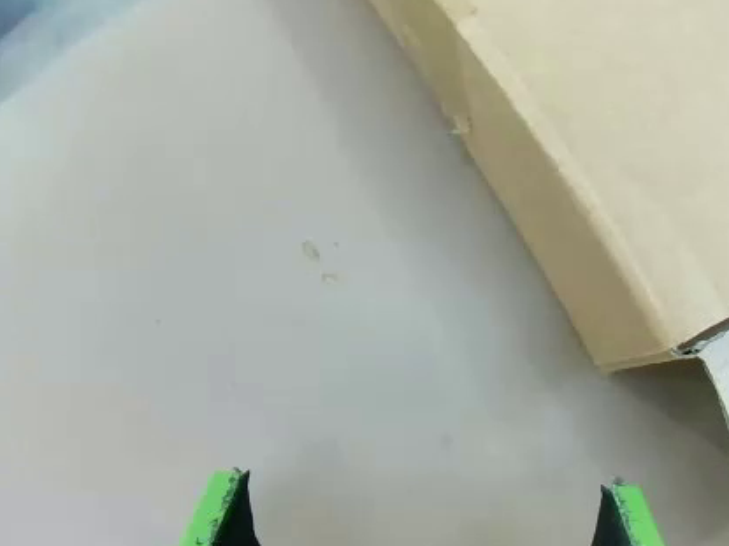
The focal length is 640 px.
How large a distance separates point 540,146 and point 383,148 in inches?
5.07

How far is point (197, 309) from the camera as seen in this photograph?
0.262 meters

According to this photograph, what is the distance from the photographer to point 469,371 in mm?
238

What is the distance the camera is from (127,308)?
0.268 meters

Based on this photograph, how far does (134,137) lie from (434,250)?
0.152m

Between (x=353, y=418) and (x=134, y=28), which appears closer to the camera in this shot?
(x=353, y=418)

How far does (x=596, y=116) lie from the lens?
13.6 cm

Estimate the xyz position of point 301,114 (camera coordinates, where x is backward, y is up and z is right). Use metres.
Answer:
(-0.272, 0.069, -0.028)

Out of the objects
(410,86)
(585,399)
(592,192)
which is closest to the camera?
(592,192)

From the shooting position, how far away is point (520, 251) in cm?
24.4

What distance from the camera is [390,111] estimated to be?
0.871ft

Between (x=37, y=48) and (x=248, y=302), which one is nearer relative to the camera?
(x=248, y=302)

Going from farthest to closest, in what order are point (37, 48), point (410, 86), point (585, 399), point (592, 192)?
point (37, 48), point (410, 86), point (585, 399), point (592, 192)

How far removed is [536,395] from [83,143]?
0.240 meters

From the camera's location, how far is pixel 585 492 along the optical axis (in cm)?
22.1

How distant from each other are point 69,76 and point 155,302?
0.140 m

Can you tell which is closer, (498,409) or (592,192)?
(592,192)

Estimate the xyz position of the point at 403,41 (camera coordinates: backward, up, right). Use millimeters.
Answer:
(-252, 96, 16)

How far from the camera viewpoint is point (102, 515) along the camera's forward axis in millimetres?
250

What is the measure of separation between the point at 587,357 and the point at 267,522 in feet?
0.465

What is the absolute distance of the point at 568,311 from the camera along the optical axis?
0.226 metres

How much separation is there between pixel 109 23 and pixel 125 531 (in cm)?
25.4

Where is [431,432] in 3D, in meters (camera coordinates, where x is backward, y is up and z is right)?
(-0.236, -0.060, 0.025)
